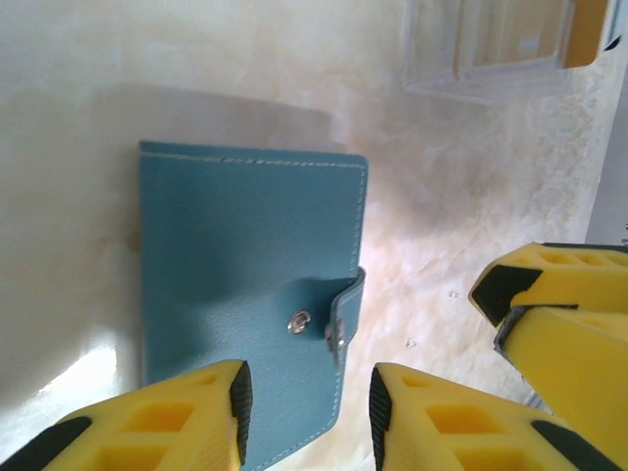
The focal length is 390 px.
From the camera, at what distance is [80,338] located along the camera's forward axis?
96mm

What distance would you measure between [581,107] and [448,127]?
0.285m

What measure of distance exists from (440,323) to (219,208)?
0.643ft

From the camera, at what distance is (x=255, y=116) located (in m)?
0.118

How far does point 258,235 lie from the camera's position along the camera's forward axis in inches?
4.20

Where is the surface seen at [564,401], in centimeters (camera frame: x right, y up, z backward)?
(6.1, -3.9, -9.1)

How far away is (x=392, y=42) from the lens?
157mm

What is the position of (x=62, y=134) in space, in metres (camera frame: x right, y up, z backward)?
(-0.054, 0.023, -0.084)

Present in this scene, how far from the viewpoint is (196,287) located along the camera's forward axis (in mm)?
98

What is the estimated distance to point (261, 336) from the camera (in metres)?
0.116

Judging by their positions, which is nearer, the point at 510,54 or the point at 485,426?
the point at 485,426

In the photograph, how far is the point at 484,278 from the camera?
0.124 m

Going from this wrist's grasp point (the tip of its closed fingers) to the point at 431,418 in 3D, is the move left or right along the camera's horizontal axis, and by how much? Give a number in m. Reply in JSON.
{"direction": "right", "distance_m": 0.022}

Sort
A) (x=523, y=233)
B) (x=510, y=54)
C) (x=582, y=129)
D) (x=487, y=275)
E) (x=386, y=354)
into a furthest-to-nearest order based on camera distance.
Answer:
(x=582, y=129) > (x=523, y=233) > (x=386, y=354) > (x=510, y=54) > (x=487, y=275)

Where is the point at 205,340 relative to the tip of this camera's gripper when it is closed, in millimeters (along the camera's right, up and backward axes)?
(-28, 7, -10)

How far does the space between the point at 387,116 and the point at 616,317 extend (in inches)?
4.28

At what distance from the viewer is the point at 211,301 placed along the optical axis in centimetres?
10.2

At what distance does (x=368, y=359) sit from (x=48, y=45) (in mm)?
176

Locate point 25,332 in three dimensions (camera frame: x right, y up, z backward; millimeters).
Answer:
(-64, -21, -87)

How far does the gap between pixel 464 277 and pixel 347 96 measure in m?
0.169

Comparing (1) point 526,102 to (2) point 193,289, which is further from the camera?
(1) point 526,102

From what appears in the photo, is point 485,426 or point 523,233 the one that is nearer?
point 485,426

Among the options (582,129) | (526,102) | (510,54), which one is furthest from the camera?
(582,129)

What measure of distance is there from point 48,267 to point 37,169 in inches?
0.87

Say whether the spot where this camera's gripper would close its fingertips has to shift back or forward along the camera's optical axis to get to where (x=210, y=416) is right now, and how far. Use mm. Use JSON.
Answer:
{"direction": "back", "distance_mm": 29}

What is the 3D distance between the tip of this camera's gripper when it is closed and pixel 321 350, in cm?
4.4

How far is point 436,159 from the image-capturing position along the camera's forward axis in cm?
20.2
